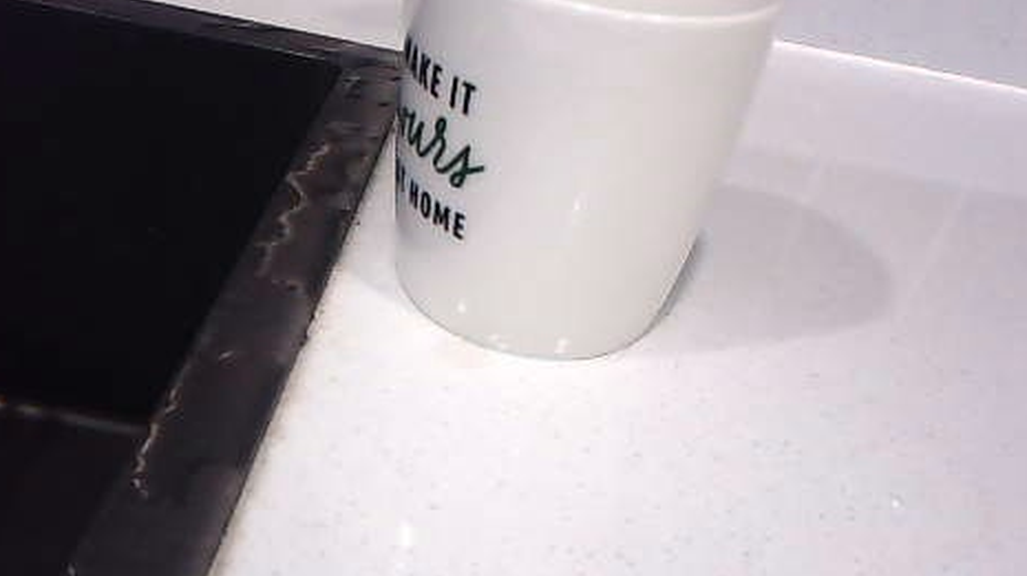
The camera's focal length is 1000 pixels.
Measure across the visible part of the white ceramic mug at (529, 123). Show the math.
Real size ~ 7.9 cm
Edges: (403, 93), (721, 170)
Size in the image = sqrt((721 - 403)**2 + (170 - 93)**2) = 327 px
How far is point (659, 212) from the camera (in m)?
0.242
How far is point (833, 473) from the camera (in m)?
0.245
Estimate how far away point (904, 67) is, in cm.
49.1
